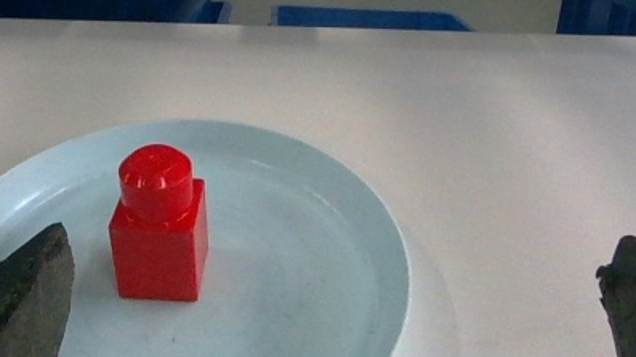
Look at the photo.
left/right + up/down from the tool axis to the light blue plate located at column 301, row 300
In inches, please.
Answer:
left 0.0 inches; down 4.9 inches
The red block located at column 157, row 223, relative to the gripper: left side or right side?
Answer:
left
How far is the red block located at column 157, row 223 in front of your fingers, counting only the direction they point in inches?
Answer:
4.2 inches
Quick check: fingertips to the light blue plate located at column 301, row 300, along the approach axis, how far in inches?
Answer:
4.2 inches
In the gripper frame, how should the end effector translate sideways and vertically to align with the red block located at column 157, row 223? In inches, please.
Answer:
left 2.2 inches; down 3.4 inches
